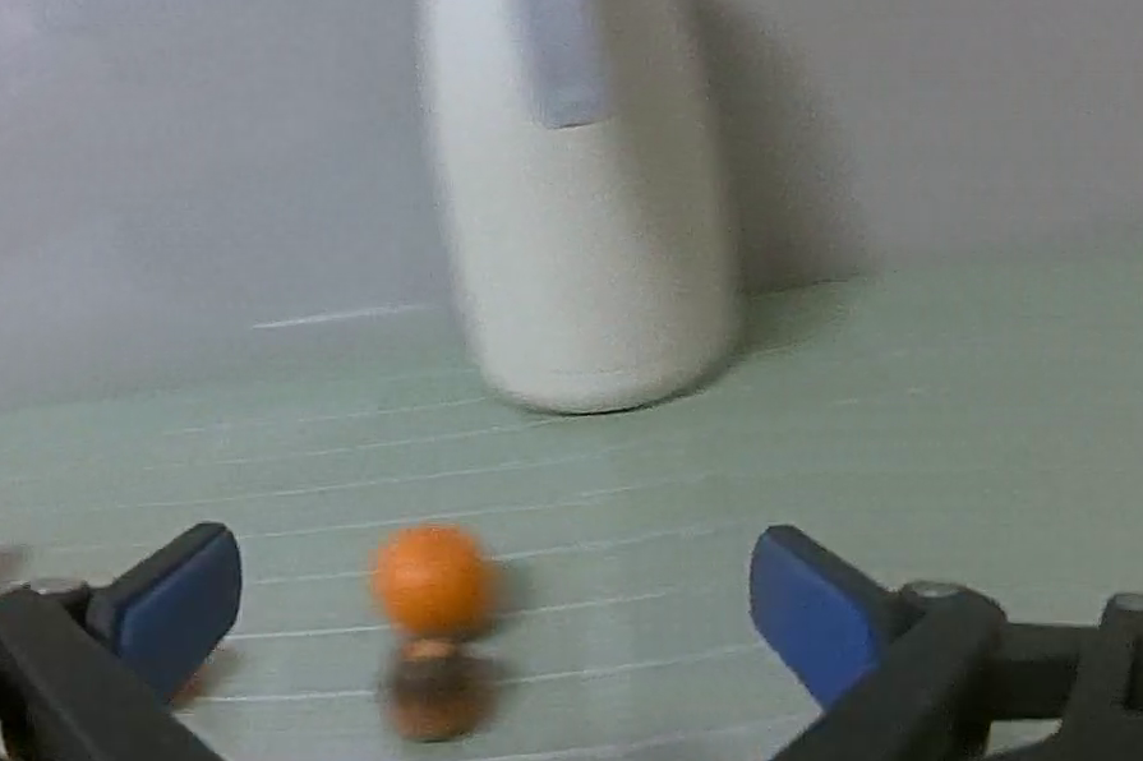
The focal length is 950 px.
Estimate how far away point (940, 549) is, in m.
0.284
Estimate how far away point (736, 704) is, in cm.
24.5
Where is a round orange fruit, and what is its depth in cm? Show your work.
Position in the image: (432, 577)
Endpoints: (372, 580), (493, 580)
Size in the image = 493 − 372 = 121 px
Actual size ≈ 3.8 cm
Depth = focal length × actual size / size in the image = 950 × 3.8 / 121 = 29.8 cm
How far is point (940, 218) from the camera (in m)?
0.497
